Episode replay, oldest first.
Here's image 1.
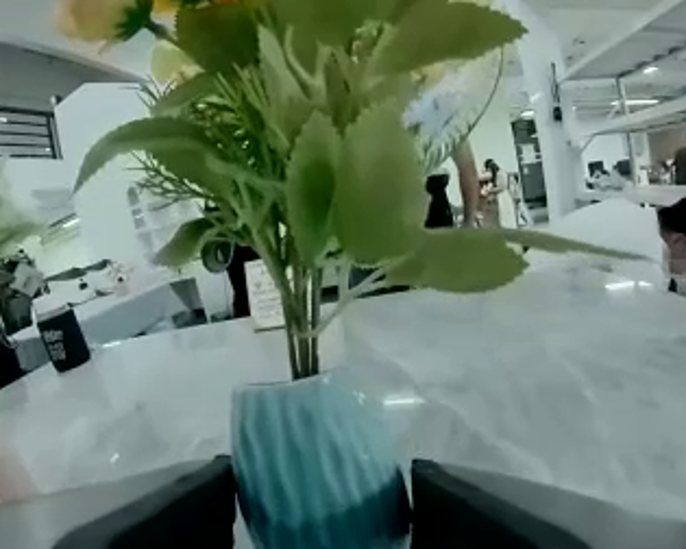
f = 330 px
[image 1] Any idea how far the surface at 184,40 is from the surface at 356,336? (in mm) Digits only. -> 373
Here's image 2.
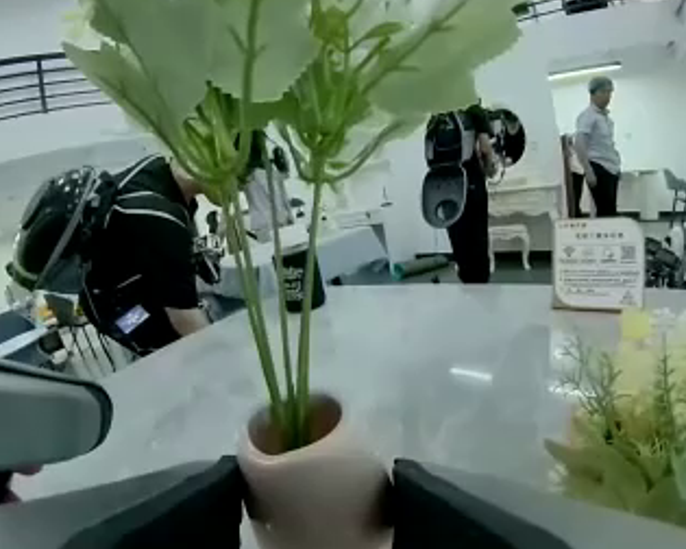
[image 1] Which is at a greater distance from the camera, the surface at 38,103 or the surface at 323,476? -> surface at 38,103
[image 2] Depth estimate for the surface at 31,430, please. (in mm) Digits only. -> 67
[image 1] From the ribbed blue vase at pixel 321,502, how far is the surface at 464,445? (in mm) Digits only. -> 151
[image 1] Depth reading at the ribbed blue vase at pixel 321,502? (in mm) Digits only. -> 80
